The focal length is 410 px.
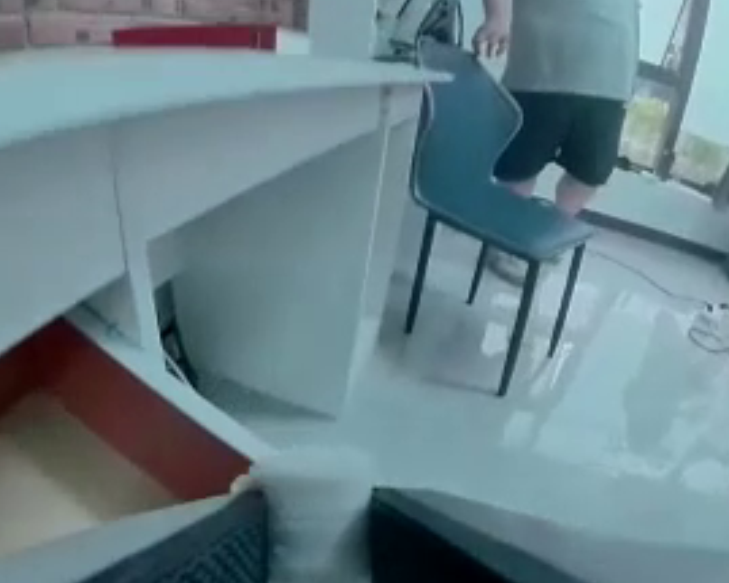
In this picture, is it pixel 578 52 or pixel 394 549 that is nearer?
pixel 394 549

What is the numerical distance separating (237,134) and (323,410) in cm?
81.4

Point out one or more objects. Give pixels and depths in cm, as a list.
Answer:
- standing person [562, 6]: 109.6 cm
- blue chair [494, 193]: 121.0 cm

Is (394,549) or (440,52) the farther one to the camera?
(440,52)

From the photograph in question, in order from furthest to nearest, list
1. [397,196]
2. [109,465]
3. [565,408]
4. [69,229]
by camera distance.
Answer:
[565,408]
[397,196]
[109,465]
[69,229]

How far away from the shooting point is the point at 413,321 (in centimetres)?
127.3

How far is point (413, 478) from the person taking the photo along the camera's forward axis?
861 mm

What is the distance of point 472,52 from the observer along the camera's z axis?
111.5 centimetres

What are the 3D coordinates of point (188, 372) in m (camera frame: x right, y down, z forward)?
(-0.460, 0.217, 0.998)

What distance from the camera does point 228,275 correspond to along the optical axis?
2.737 feet

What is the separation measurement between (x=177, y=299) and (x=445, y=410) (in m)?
0.735

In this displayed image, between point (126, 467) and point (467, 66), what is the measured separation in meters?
1.255

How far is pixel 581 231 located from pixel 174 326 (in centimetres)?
110.2

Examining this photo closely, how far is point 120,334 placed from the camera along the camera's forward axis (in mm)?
188

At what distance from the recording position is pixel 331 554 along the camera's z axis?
0.100m

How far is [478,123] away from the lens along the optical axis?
1159 millimetres

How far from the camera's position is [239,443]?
189mm

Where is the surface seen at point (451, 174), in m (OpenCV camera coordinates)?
(0.250, -0.331, 1.152)
